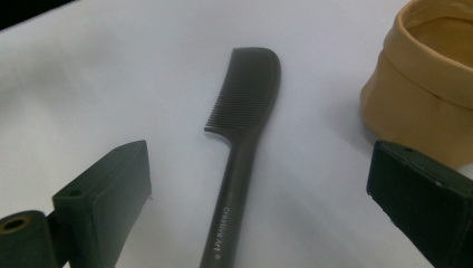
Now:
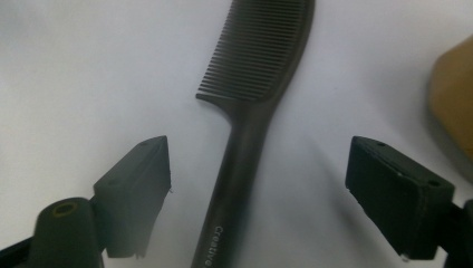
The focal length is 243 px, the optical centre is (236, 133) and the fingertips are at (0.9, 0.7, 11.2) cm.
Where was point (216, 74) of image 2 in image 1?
[219, 112]
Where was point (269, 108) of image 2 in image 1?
[256, 133]
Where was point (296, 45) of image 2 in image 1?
[271, 90]
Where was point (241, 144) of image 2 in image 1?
[237, 159]
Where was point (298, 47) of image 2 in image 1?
[273, 92]
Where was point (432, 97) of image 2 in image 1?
[362, 114]
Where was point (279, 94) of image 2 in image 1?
[263, 122]
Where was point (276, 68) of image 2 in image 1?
[260, 103]
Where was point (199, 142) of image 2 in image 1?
[206, 163]
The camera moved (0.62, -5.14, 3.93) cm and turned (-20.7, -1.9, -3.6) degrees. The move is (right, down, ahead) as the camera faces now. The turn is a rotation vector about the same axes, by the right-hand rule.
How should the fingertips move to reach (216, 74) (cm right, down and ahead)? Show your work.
In image 1: (219, 112)
Lens distortion: small
With the camera's turn undone = (219, 112) rotated by (20.7, 1.9, 3.6) degrees = (230, 16)
Parallax in y = 16 - 74 = -58 px
Pixels from centre = 16 - 133 = -117 px
Depth = (focal length × move down - pixels from centre × move ahead) / parallax = (243 × (-5.14) - (-117) × 3.93) / (-58) = (-1249.02 - (-459.81)) / (-58) = -789.21 / (-58) = 13.6 cm
Right of the camera = (x - centre x) × depth / focal length = (216 - 236) × 13.6 / 243 = -1.1 cm
Down from the camera = (y - centre y) × depth / focal length = (74 - 133) × 13.6 / 243 = -3.3 cm
From the fingertips = (right, down, depth) - fingertips = (-1.1, -3.3, 13.6) - (0.9, 0.7, 11.2) = (-2.0, -4.0, 2.4) cm
Is that point where the fingertips would close? no
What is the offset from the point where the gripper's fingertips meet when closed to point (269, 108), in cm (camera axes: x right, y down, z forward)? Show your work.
In image 1: (256, 133)
Lens distortion: small
With the camera's turn undone = (256, 133) rotated by (20.7, 1.9, 3.6) degrees = (269, 43)
Parallax in y = 43 - 108 = -65 px
Pixels from centre = 43 - 133 = -90 px
Depth = (focal length × move down - pixels from centre × move ahead) / parallax = (243 × (-5.14) - (-90) × 3.93) / (-65) = (-1249.02 - (-353.7)) / (-65) = -895.32 / (-65) = 13.8 cm
Right of the camera = (x - centre x) × depth / focal length = (269 - 236) × 13.8 / 243 = 1.9 cm
Down from the camera = (y - centre y) × depth / focal length = (108 - 133) × 13.8 / 243 = -1.4 cm
From the fingertips = (right, down, depth) - fingertips = (1.9, -1.4, 13.8) - (0.9, 0.7, 11.2) = (1.0, -2.1, 2.6) cm
Is that point where the fingertips would close? no
